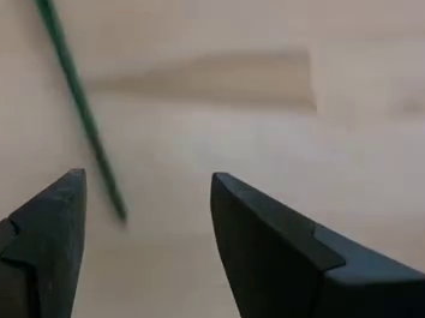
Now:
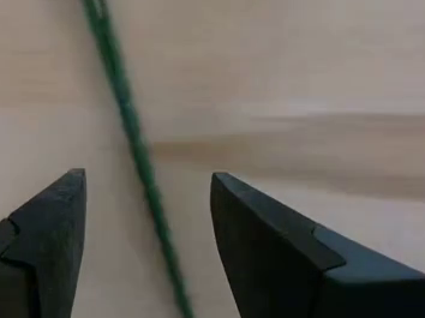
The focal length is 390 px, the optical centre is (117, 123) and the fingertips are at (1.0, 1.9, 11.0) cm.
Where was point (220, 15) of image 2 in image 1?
out of view
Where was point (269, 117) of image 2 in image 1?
[174, 55]
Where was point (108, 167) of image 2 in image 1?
[52, 103]
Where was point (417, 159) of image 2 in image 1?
[276, 82]
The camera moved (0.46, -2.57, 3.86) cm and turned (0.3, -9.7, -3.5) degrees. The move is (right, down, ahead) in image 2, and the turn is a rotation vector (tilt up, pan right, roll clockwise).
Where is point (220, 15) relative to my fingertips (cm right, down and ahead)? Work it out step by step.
Match in image 1: out of view, so can't triangulate
Estimated depth ≈ 14.1 cm
Right of the camera = (x − centre x) × depth ÷ focal length = (220 − 117) × 14.1 ÷ 390 = 3.7 cm
Down from the camera = (y − centre y) × depth ÷ focal length = (15 − 123) × 14.1 ÷ 390 = -3.9 cm
Offset = (right, down, depth) − fingertips = (3.7, -3.9, 14.1) − (1.0, 1.9, 11.0) = (2.7, -5.8, 3.1) cm
Between the fingers? no
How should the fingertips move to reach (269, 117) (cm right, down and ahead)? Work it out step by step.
Match in image 1: (174, 55)
Lens distortion: small
Without the rotation = (174, 55) rotated by (-0.3, 9.7, 3.5) degrees = (248, 60)
Disparity in y = 60 − 117 = -57 px
Pixels from centre = 60 − 123 = -63 px
Depth = (focal length × move down − pixels from centre × move ahead) ÷ disparity = (390 × (-2.57) − (-63) × 3.86) ÷ (-57) = (-1002.3 − (-243.18)) ÷ (-57) = -759.12 ÷ (-57) = 13.3 cm
Right of the camera = (x − centre x) × depth ÷ focal length = (269 − 117) × 13.3 ÷ 390 = 5.2 cm
Down from the camera = (y − centre y) × depth ÷ focal length = (117 − 123) × 13.3 ÷ 390 = -0.2 cm
Offset = (right, down, depth) − fingertips = (5.2, -0.2, 13.3) − (1.0, 1.9, 11.0) = (4.2, -2.1, 2.3) cm
Between the fingers? no
